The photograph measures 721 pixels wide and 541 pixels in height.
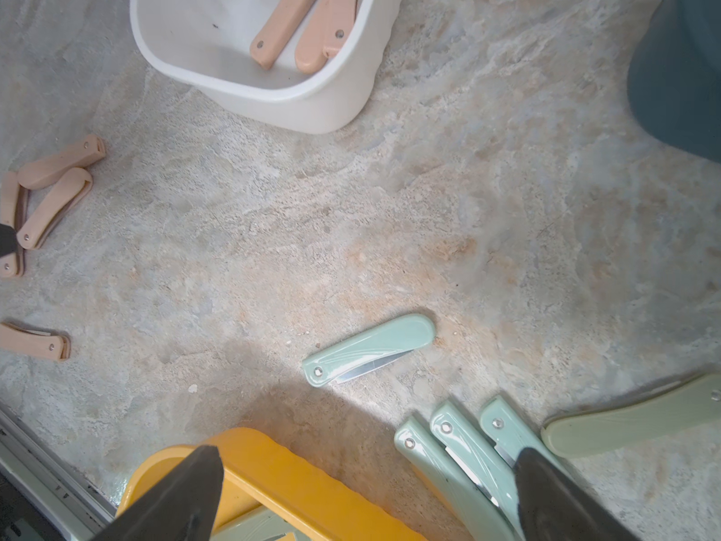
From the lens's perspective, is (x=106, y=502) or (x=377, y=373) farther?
(x=106, y=502)

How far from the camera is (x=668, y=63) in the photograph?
14.1 centimetres

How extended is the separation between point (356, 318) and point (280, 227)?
0.09 m

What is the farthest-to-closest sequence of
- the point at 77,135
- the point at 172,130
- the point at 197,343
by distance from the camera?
the point at 77,135 → the point at 172,130 → the point at 197,343

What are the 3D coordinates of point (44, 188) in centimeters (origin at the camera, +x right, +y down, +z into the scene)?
(-32.8, -7.9, 32.3)

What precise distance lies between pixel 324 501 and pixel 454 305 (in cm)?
14.3

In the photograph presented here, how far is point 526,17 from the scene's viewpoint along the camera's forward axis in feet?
0.68

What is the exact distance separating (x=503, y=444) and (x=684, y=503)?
10.2 centimetres

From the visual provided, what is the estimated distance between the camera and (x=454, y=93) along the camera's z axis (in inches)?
8.56

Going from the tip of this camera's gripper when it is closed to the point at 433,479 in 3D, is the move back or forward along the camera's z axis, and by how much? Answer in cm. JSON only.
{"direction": "forward", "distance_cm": 10.1}

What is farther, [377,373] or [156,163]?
[156,163]

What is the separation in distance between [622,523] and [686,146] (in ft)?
0.68

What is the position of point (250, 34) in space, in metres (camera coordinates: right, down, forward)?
(-0.090, -0.181, 0.259)

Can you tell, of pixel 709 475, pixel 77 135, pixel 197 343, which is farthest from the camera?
pixel 77 135

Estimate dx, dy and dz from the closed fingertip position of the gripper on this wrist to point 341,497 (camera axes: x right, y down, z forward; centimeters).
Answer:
(-1.4, 8.6, 10.2)

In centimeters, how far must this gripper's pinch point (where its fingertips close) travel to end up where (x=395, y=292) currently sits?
13.5

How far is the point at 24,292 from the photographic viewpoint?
32.2 cm

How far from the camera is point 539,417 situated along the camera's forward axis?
190 millimetres

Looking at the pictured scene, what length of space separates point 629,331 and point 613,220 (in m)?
0.06

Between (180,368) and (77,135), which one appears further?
(77,135)

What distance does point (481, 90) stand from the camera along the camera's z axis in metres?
0.21

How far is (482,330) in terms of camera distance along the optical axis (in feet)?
0.66

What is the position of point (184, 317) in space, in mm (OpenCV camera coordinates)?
(-155, 39, 268)

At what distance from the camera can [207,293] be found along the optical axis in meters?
0.26

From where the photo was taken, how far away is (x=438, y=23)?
22.3 centimetres

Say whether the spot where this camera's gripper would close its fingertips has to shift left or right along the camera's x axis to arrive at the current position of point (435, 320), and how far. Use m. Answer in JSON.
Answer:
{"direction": "right", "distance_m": 0.050}

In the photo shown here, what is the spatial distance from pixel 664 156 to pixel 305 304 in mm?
249
